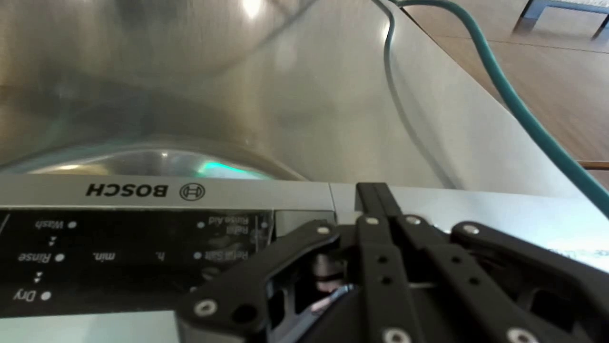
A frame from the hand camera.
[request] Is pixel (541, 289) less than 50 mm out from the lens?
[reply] Nope
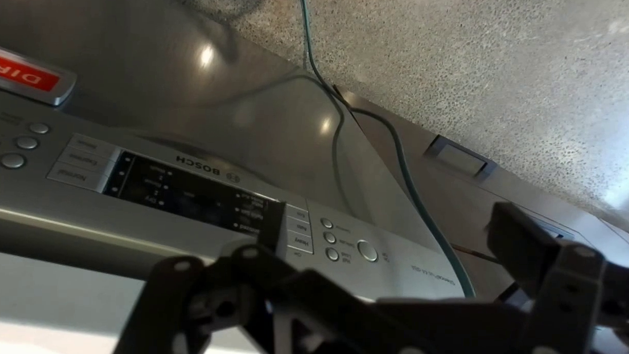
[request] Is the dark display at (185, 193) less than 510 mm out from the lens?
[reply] Yep
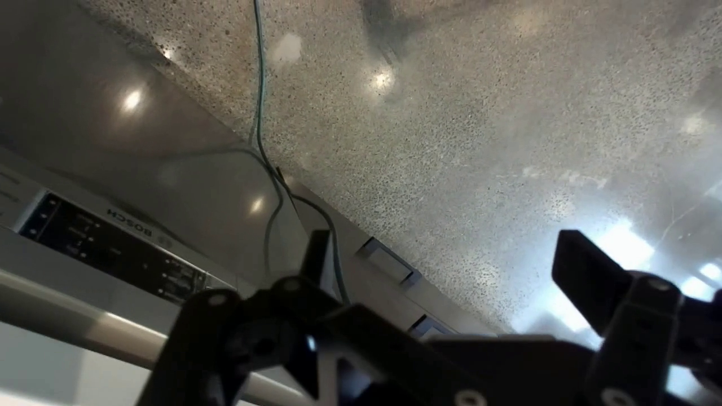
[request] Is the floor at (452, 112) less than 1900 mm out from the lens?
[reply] Yep
